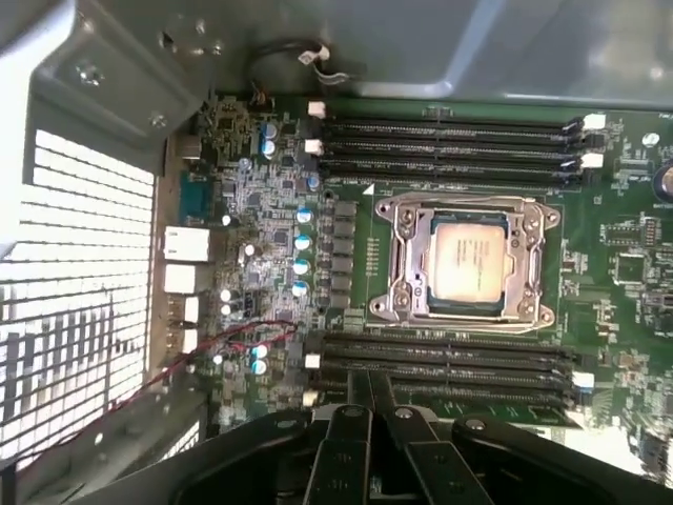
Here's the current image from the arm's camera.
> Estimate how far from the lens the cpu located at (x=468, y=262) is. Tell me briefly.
Approximately 22.6 cm.
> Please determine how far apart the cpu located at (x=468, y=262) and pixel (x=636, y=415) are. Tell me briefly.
approx 12.8 cm
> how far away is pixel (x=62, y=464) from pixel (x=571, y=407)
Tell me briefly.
Estimated: 23.4 cm.
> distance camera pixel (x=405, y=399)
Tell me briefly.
23.2 cm from the camera.
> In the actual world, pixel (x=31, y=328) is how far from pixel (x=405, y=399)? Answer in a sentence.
It comes to 17.8 cm.
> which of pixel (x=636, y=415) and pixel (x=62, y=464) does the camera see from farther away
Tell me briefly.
Pixel (x=636, y=415), by depth.
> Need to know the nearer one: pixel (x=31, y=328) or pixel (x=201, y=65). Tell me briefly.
pixel (x=31, y=328)
